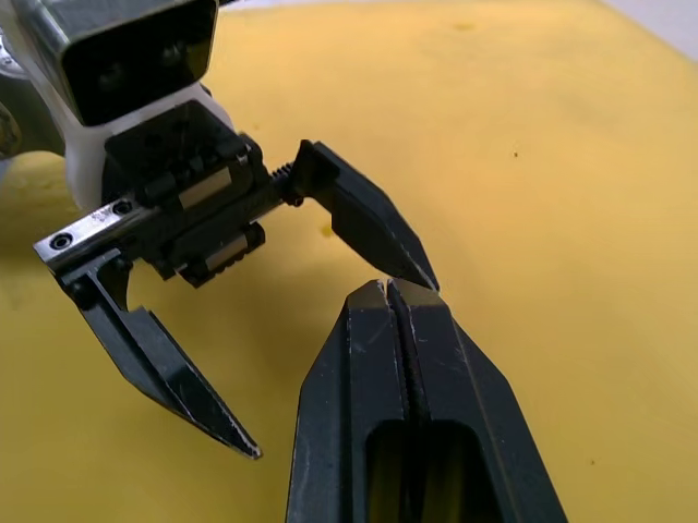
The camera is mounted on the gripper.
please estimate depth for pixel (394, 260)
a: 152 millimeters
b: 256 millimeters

a: 152 millimeters

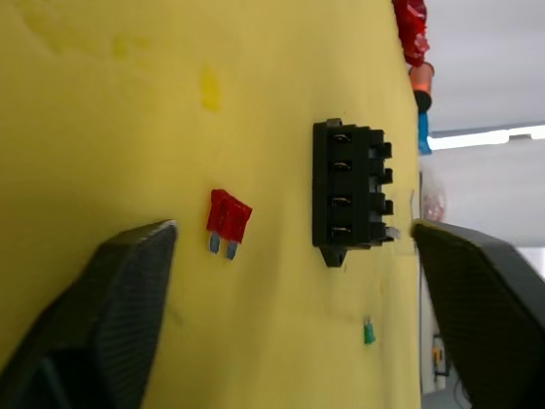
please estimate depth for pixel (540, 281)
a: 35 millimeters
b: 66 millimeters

b: 66 millimeters

